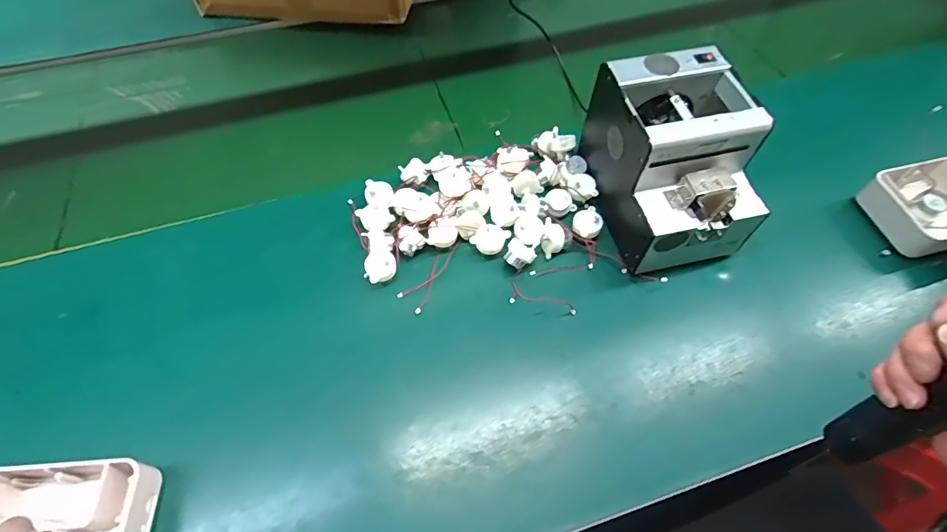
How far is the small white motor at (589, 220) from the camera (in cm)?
54.1
